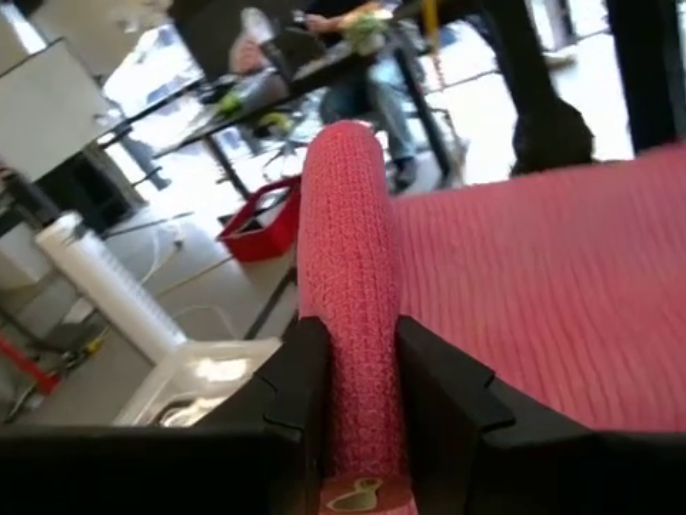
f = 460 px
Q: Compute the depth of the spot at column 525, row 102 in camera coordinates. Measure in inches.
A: Around 20.5 in.
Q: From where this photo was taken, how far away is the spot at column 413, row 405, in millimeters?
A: Around 84 mm.
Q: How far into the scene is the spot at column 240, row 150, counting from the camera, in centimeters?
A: Around 372.4 cm.
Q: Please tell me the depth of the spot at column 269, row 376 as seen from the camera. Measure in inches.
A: Around 2.9 in.
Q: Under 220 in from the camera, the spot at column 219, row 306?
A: Yes.
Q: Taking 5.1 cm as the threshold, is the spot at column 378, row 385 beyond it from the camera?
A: Yes.
